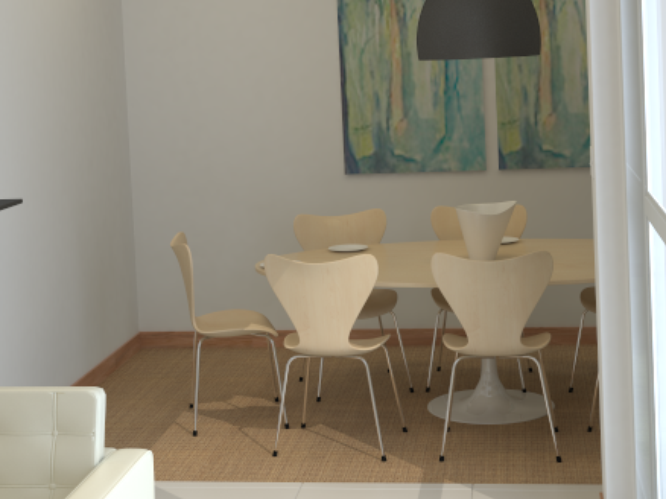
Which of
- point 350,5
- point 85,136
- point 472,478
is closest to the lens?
point 472,478

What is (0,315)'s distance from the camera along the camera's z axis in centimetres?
612

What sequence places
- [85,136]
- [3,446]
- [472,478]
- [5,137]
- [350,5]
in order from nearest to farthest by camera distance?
1. [3,446]
2. [472,478]
3. [5,137]
4. [85,136]
5. [350,5]

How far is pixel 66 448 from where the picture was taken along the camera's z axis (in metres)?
3.58

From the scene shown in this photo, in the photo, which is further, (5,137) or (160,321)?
(160,321)

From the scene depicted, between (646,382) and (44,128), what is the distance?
3.41 meters

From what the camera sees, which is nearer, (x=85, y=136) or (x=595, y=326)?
(x=85, y=136)

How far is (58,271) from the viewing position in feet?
22.6

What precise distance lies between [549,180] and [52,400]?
4739mm

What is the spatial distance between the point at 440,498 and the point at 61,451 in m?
2.22

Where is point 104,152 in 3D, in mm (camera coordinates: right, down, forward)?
(-1307, -550, 7640)

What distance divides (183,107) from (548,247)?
2.46 m

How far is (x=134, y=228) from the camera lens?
8215 millimetres

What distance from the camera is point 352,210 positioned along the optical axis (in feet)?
26.3

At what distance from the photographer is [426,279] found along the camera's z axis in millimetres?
6140

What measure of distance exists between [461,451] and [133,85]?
3.27m

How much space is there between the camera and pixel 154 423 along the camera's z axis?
262 inches

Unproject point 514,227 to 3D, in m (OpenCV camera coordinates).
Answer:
(0.97, -0.12, 7.24)

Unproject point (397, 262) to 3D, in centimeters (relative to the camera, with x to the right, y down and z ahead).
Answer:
(31, 6, 663)

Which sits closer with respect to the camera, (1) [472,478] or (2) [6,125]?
(1) [472,478]

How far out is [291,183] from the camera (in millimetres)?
8033

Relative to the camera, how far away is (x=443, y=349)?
26.1 ft

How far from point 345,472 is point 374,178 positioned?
8.35ft
